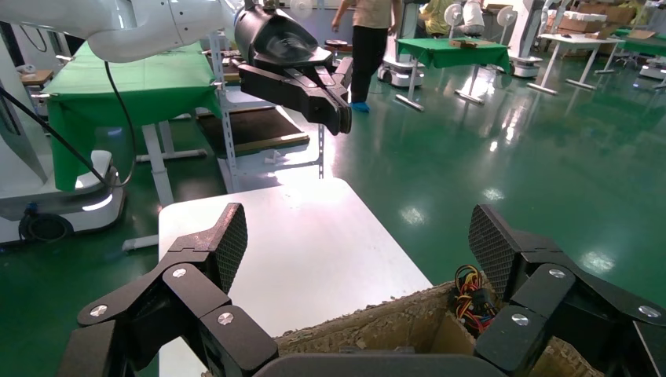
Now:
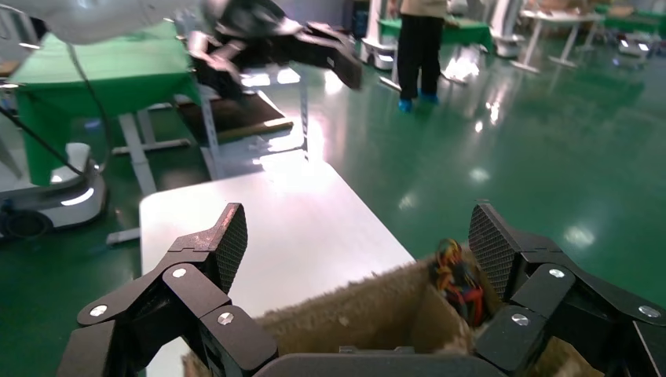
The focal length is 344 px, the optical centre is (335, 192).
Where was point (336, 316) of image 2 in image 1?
[354, 339]
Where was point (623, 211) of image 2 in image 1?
[644, 238]
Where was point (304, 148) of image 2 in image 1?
[319, 163]
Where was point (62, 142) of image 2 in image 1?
[88, 149]
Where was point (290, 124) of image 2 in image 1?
[307, 138]
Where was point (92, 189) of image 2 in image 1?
[111, 196]
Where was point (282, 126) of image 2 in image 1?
[298, 141]
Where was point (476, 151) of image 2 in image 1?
[490, 170]
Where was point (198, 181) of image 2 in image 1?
[214, 193]
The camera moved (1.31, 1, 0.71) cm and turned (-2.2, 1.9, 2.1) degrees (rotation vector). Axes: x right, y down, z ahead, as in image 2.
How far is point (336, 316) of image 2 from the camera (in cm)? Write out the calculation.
In image 1: (354, 339)
Lens distortion: small
Without the rotation = (354, 339) rotated by (2.2, -1.9, -2.1) degrees = (347, 323)
Disparity in x = 347 - 336 = 11 px
Pixels from centre = 347 - 335 = 12 px
Depth = (focal length × move right - pixels from centre × move ahead) / disparity = (344 × 1.31 - 12 × 0.71) / 11 = (450.64 - 8.52) / 11 = 442.12 / 11 = 40.2 cm
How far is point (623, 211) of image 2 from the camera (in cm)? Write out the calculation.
In image 1: (644, 238)
Lens distortion: small
Without the rotation = (644, 238) rotated by (2.2, -1.9, -2.1) degrees = (624, 213)
Disparity in y = 213 - 211 = 2 px, too small to triangulate
Depth by eye ≈ 224.0 cm
